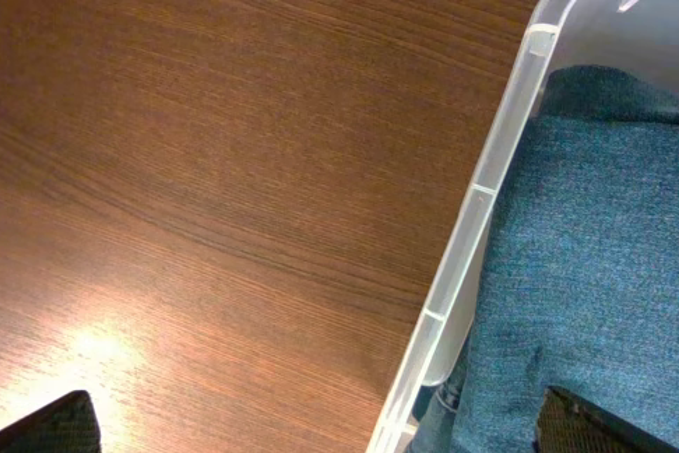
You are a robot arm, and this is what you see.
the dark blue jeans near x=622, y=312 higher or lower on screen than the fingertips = higher
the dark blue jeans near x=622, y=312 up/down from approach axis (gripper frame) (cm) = 2.4 down
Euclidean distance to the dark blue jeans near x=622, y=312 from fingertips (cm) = 14.1
